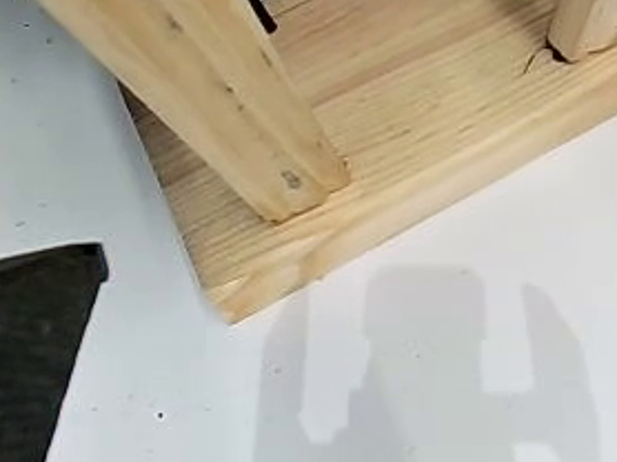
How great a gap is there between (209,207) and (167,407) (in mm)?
73

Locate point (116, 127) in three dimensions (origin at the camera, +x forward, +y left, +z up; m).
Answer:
(0.340, 0.089, 0.049)

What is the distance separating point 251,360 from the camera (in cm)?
25.6

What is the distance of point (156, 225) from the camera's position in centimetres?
30.2

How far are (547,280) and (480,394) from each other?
0.157 ft

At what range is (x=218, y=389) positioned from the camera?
9.99 inches

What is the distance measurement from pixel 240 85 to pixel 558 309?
0.13 metres

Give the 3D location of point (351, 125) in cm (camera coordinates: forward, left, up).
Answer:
(26.2, -1.7, 4.1)

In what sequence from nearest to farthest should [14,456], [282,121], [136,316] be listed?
[14,456], [282,121], [136,316]

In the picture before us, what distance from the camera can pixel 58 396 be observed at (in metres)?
0.10

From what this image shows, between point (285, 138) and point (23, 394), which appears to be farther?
point (285, 138)

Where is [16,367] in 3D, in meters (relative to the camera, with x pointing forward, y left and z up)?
(0.086, 0.033, -0.016)

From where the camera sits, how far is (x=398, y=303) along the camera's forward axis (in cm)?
24.9

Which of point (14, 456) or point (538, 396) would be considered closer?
point (14, 456)

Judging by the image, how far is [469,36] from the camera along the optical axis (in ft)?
0.87

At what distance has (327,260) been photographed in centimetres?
25.6

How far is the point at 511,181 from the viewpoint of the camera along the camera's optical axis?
0.26 meters

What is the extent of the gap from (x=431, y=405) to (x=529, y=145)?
0.10m

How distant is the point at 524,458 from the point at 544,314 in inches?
1.97

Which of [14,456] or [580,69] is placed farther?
[580,69]

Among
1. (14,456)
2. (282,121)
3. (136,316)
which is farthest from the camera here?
(136,316)

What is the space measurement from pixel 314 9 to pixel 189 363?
158 mm

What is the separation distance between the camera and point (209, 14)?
171 mm
